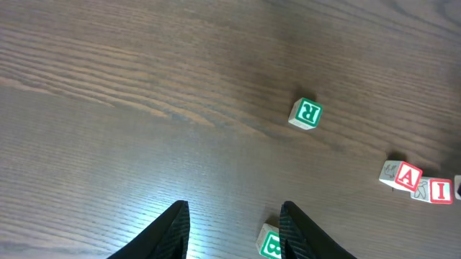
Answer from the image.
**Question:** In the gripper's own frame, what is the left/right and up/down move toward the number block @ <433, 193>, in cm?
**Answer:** Right: 25.1 centimetres; down: 12.6 centimetres.

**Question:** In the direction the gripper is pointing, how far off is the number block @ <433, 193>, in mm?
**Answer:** Around 155 millimetres.

